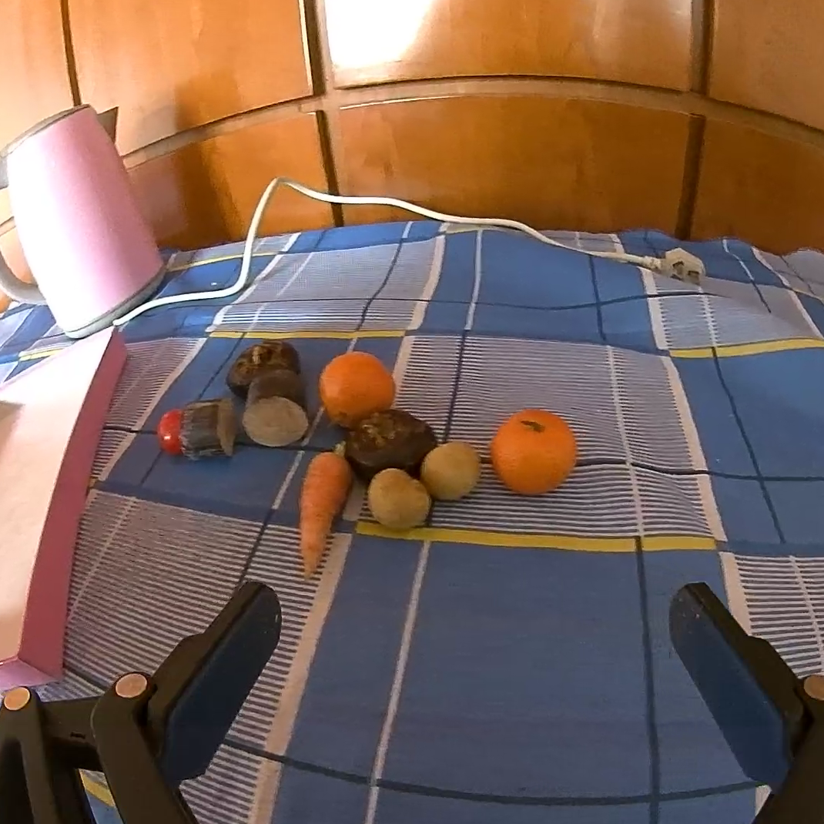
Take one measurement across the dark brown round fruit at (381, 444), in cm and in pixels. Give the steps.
Real span ≈ 4.4 cm
Opposite edges: (344, 448), (436, 439)
Apparent span = sqrt((436 - 344)^2 + (448 - 439)^2) = 92 px
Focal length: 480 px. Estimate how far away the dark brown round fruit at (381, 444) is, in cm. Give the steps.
Distance = focal length * real span / apparent span = 480 * 4.4 / 92 = 23.0 cm
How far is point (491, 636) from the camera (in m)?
0.17
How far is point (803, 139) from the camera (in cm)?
34.0
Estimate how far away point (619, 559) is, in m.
0.19
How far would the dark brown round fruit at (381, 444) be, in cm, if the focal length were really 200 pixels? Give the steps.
Distance = focal length * real span / apparent span = 200 * 4.4 / 92 = 9.6 cm
